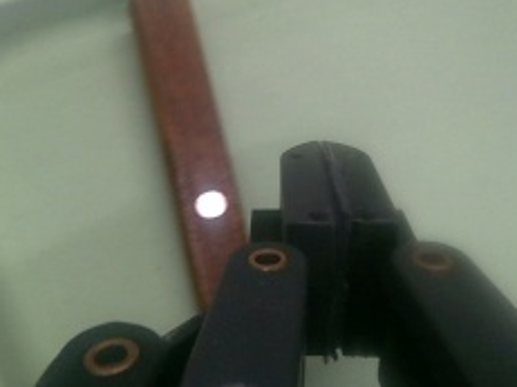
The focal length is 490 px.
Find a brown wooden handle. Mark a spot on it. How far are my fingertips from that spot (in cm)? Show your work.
Where the fingertips would meet: pixel (314, 204), depth ≈ 11.2 cm
Brown wooden handle: pixel (164, 21), depth ≈ 13.0 cm
Forward = object depth - fingertip depth = 13.0 - 11.2 = 1.8 cm
Right of the fingertips ≈ -3.9 cm
Down from the fingertips ≈ -4.8 cm
Straight-line distance = sqrt(forward^2 + right^2 + down^2) = sqrt(1.8^2 + (-3.9)^2 + (-4.8)^2) = 6.4 cm
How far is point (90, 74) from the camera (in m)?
0.125
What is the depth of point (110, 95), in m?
0.123
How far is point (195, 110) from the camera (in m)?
0.122
